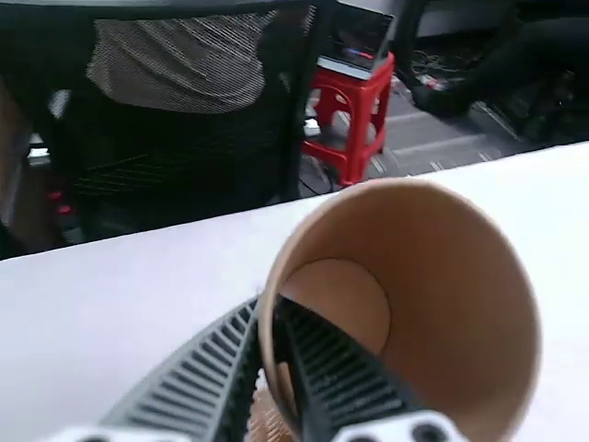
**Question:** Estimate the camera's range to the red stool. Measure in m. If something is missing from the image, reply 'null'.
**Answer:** About 1.42 meters.

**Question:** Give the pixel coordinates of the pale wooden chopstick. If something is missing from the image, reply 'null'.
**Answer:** null

